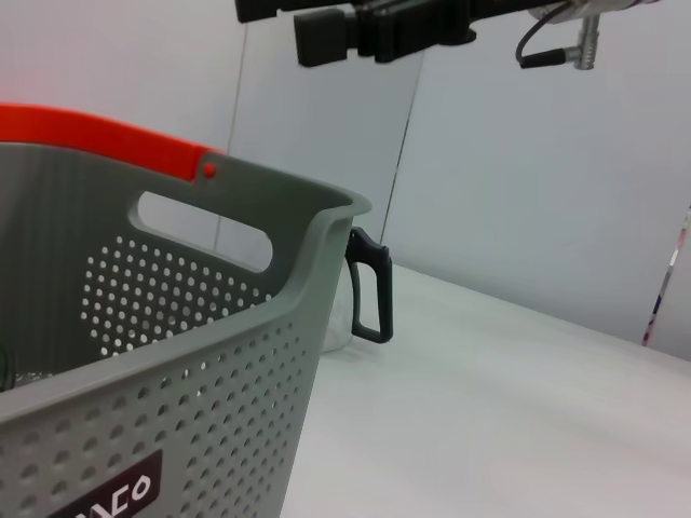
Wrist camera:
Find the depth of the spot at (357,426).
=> 49.4 cm
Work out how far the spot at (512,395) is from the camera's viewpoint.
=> 60.5 cm
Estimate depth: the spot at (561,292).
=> 89.7 cm
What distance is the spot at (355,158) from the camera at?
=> 83.9 cm
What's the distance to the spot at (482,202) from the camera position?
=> 91.3 cm
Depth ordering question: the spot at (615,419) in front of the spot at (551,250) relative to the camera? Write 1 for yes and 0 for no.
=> 1
